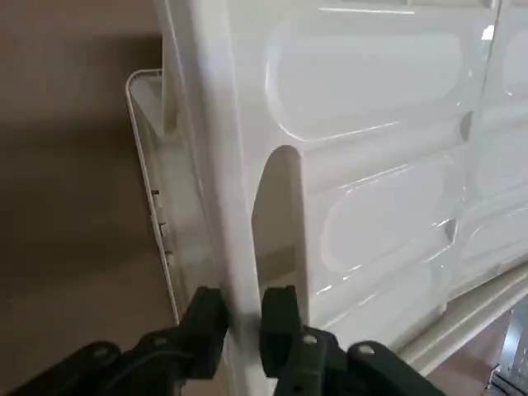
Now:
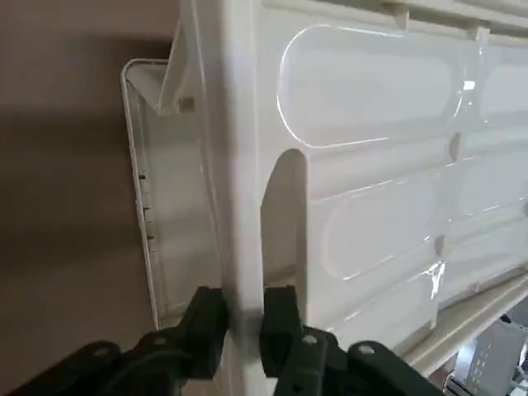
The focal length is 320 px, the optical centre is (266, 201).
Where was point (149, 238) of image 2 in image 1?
[168, 253]
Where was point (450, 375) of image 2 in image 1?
[495, 370]
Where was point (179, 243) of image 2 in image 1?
[197, 254]
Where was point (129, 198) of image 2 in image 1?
[144, 213]
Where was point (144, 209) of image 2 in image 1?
[160, 224]
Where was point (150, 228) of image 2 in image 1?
[168, 242]
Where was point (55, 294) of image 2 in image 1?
[81, 311]
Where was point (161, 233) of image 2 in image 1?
[178, 245]
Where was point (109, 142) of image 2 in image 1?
[120, 160]
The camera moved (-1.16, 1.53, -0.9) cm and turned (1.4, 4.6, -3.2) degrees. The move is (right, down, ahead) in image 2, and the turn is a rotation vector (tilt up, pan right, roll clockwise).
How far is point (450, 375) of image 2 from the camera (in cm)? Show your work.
Same point in image 1: (495, 370)
Lens distortion: small
Without the rotation = (495, 370) rotated by (-1.4, -4.6, 3.2) degrees = (451, 383)
Shift in y = 383 − 375 = 8 px, too small to triangulate
Depth ≈ 101.4 cm
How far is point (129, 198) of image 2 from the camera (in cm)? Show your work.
Same point in image 1: (144, 213)
Lens distortion: small
Without the rotation = (144, 213) rotated by (-1.4, -4.6, 3.2) degrees = (113, 214)
Shift in x = 113 − 129 = -16 px
Pixels from centre = 113 − 266 = -153 px
Depth = (focal length × move right − pixels from centre × move ahead) ÷ shift = (320 × (-1.16) − (-153) × (-0.9)) ÷ (-16) = (-371.2 − 137.7) ÷ (-16) = -508.9 ÷ (-16) = 31.8 cm
